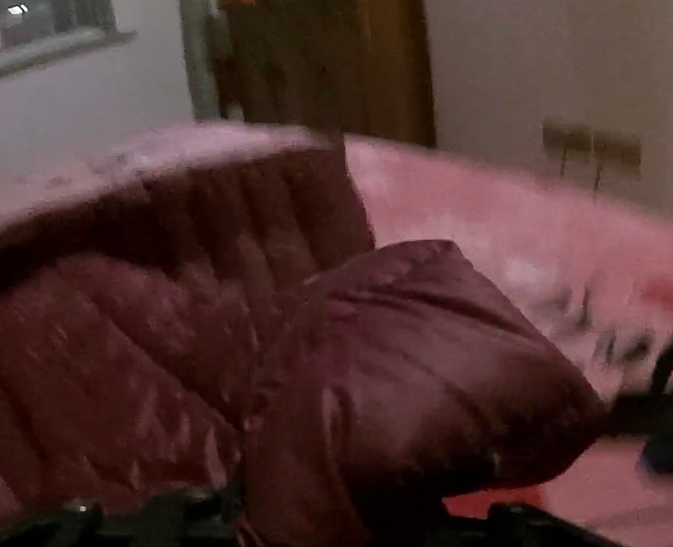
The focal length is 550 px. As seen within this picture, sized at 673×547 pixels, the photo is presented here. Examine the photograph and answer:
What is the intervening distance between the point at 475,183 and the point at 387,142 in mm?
1190

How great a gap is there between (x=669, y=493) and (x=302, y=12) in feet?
6.451

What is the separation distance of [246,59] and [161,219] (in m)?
2.093

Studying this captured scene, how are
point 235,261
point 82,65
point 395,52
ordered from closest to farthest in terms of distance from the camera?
1. point 235,261
2. point 395,52
3. point 82,65

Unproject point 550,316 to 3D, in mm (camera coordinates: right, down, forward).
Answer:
(166, 30, 401)

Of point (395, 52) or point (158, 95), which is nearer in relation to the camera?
point (395, 52)

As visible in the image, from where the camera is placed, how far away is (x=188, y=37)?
238.5cm

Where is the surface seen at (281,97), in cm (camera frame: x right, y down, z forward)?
(-21.8, -73.4, 218.0)

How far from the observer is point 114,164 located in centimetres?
116.0

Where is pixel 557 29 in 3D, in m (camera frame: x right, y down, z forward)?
(0.622, -0.702, 1.347)

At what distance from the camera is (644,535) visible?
8.64 inches

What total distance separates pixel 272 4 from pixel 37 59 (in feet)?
3.449

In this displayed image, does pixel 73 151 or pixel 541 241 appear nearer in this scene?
pixel 541 241

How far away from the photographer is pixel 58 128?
7.108 ft

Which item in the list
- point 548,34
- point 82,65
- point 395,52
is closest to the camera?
point 548,34

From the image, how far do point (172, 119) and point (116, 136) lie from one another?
294 millimetres

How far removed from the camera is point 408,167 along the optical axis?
0.778 meters

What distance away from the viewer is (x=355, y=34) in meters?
1.687

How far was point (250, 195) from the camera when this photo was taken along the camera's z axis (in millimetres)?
453

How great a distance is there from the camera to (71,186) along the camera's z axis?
1.042 m

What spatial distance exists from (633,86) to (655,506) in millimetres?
1320

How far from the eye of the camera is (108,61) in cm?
222.0

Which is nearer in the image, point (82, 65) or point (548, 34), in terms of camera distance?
point (548, 34)
